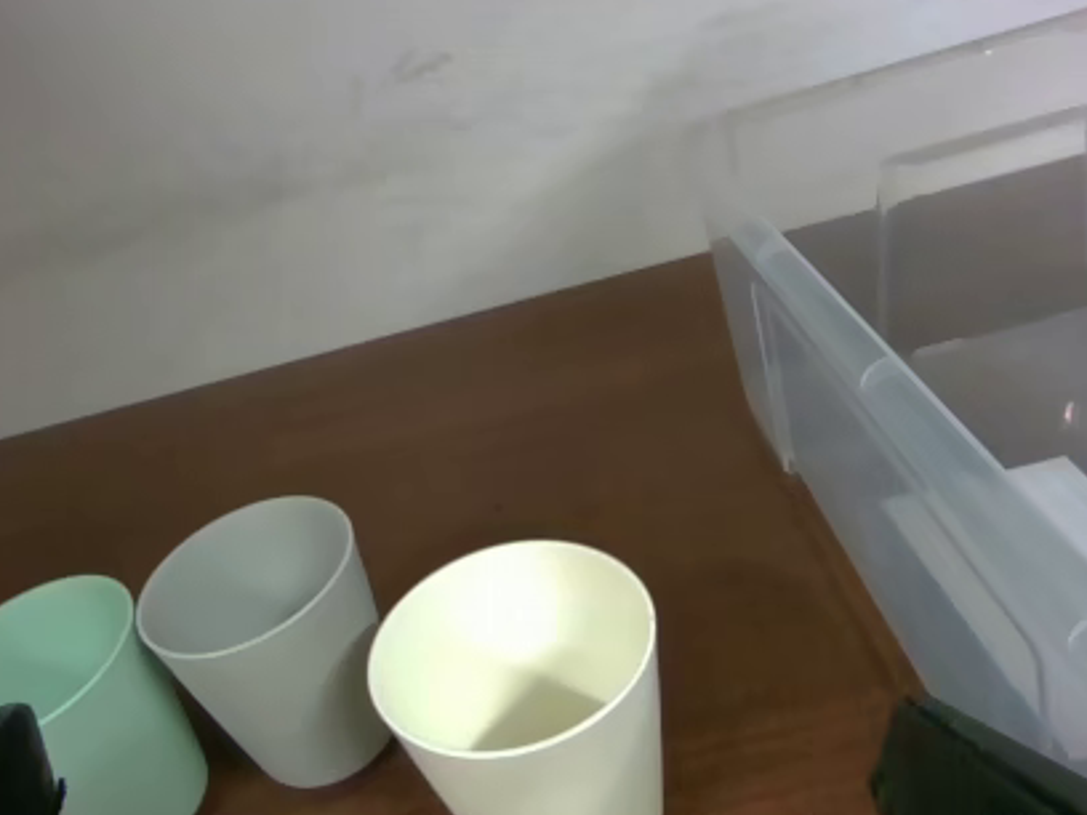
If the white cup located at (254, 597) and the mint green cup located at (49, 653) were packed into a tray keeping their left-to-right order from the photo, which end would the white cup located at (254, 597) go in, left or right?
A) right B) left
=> A)
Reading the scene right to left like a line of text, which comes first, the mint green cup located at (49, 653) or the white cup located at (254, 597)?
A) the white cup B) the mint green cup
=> A)
